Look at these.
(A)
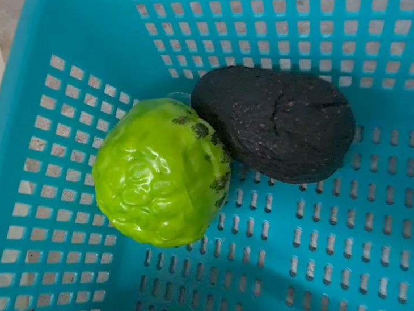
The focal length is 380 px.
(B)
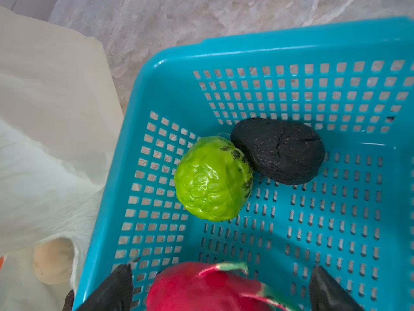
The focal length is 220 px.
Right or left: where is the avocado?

right

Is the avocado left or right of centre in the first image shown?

right

